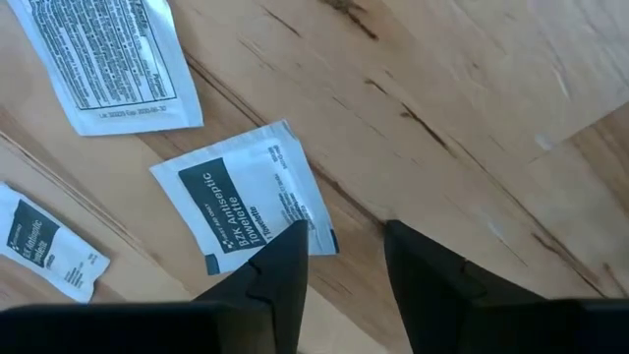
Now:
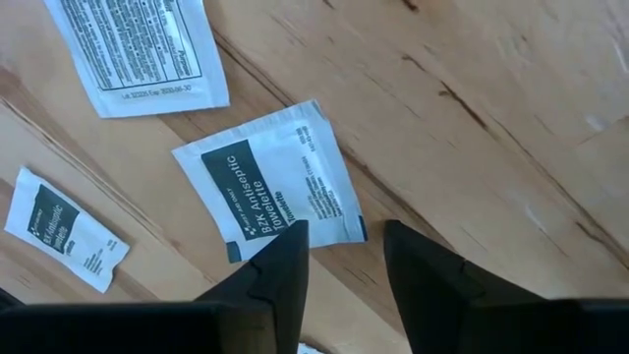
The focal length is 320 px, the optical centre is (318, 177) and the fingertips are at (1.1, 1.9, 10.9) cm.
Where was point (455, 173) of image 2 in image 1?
[419, 188]
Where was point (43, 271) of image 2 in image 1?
[23, 285]
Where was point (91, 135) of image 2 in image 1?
[71, 152]
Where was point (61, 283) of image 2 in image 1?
[41, 296]
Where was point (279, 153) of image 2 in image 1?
[253, 170]
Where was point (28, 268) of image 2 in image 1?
[7, 283]
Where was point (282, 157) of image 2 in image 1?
[255, 174]
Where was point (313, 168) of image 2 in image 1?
[285, 185]
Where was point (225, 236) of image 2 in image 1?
[204, 249]
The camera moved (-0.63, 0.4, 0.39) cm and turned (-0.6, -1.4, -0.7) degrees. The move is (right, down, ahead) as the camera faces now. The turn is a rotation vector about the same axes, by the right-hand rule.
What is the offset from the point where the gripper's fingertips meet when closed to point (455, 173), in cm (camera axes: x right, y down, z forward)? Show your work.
In image 1: (419, 188)
Lens distortion: small
Without the rotation = (419, 188) rotated by (0.6, 1.4, 0.7) degrees = (428, 186)
Parallax in x = 428 - 455 = -27 px
Pixels from centre = 428 - 318 = 110 px
Depth = (focal length * move right - pixels from centre * move ahead) / parallax = (320 * (-0.63) - 110 * 0.39) / (-27) = (-201.6 - 42.9) / (-27) = -244.5 / (-27) = 9.1 cm
Right of the camera = (x - centre x) * depth / focal length = (455 - 318) * 9.1 / 320 = 3.9 cm
Down from the camera = (y - centre y) * depth / focal length = (173 - 177) * 9.1 / 320 = -0.1 cm
From the fingertips = (right, down, depth) - fingertips = (3.9, -0.1, 9.1) - (1.1, 1.9, 10.9) = (2.8, -2.0, -1.8) cm
Is that point where the fingertips would close? no
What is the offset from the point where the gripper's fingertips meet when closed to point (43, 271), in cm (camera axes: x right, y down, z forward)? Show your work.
In image 1: (23, 285)
Lens distortion: small
Without the rotation = (23, 285) rotated by (0.6, 1.4, 0.7) degrees = (37, 276)
Parallax in x = 37 - 43 = -6 px, too small to triangulate
Depth by eye: about 17.4 cm
Right of the camera: about -15.2 cm
Down from the camera: about 5.2 cm
From the fingertips = (right, down, depth) - fingertips = (-15.2, 5.2, 17.4) - (1.1, 1.9, 10.9) = (-16.3, 3.3, 6.5) cm
Is that point where the fingertips would close? no
